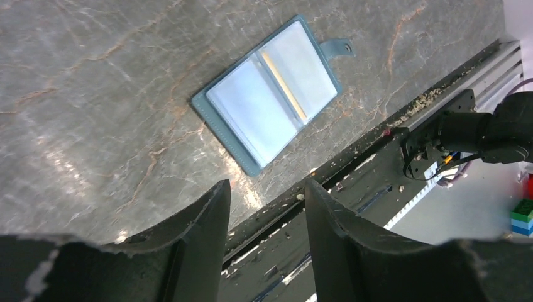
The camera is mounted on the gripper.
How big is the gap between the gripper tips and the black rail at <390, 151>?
about 308 millimetres

